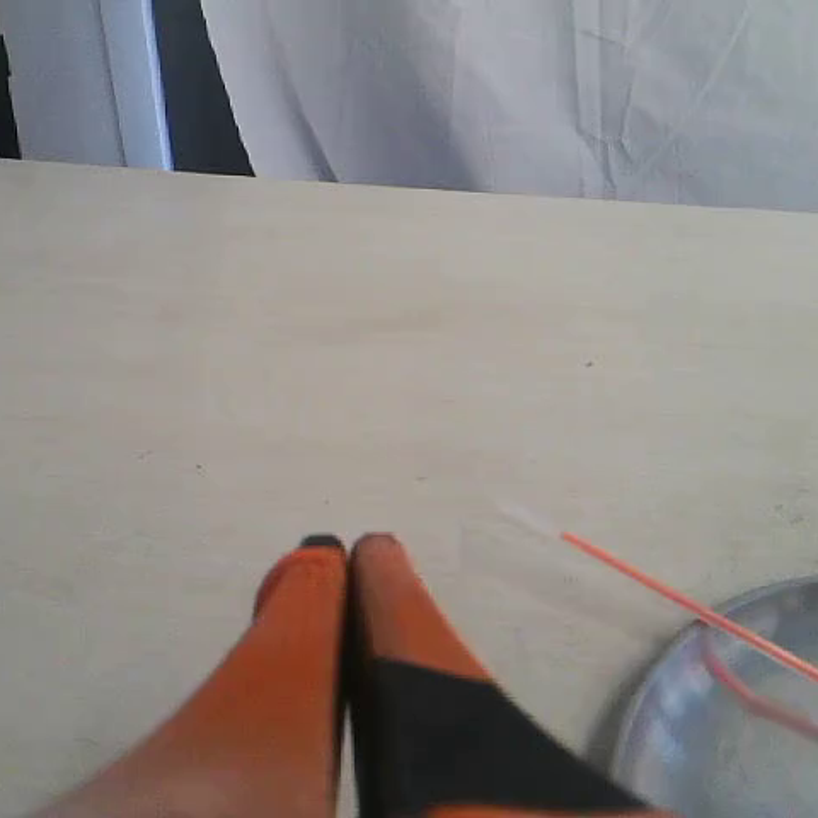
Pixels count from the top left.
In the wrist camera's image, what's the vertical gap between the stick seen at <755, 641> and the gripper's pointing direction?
128 mm down.
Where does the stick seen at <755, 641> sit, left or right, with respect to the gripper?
Right.
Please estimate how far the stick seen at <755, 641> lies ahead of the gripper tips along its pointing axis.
Around 152 mm.
